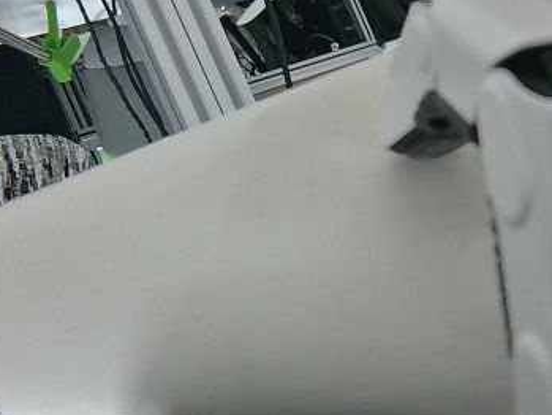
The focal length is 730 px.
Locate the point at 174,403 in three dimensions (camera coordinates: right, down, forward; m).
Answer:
(-0.018, 0.035, 0.134)

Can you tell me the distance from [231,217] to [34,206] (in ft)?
0.18

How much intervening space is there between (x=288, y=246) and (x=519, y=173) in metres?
0.05

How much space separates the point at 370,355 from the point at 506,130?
48 millimetres

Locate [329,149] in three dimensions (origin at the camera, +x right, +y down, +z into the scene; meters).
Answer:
(0.009, -0.010, 0.123)

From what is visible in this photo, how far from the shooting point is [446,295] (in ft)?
0.35

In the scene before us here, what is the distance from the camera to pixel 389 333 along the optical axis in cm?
11.1

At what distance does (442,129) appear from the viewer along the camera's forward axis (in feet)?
0.32

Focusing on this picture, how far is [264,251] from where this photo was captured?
122 millimetres

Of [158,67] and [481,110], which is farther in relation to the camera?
[158,67]

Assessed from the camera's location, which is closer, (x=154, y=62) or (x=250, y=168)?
(x=250, y=168)

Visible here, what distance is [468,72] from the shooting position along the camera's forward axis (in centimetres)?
8.4

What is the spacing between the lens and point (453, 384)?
0.355ft

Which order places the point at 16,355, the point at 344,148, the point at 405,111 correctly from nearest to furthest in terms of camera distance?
the point at 405,111 < the point at 344,148 < the point at 16,355

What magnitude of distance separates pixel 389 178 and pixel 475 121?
3.3 cm

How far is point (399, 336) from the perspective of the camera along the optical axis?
0.11 meters

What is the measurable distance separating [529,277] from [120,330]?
3.21 inches

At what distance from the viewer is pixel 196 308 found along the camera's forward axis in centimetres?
12.7

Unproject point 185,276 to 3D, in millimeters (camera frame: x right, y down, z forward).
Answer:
(-15, 12, 128)

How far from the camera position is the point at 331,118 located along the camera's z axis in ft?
0.41

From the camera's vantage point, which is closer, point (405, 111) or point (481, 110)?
point (481, 110)

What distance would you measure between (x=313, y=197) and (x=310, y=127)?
0.01 m

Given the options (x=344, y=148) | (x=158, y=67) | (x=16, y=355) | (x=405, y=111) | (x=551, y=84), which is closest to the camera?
(x=551, y=84)
